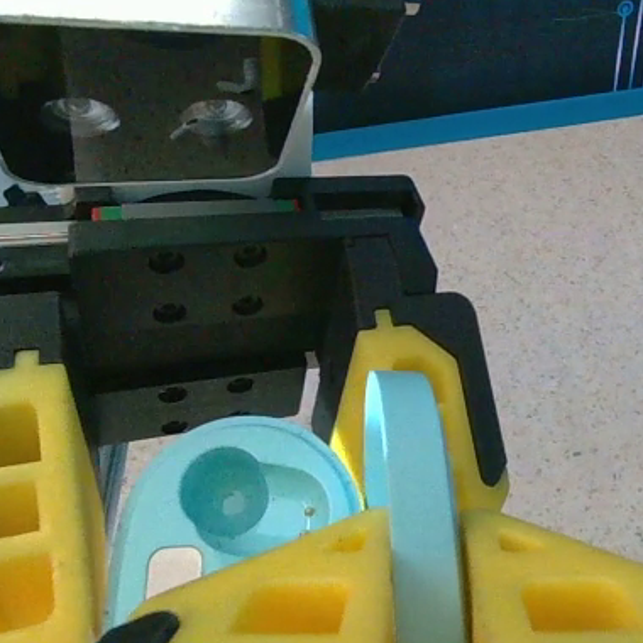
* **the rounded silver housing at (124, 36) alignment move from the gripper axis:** 3.6 cm to the left and 6.6 cm up
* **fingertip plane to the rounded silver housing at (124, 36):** 1.2 cm
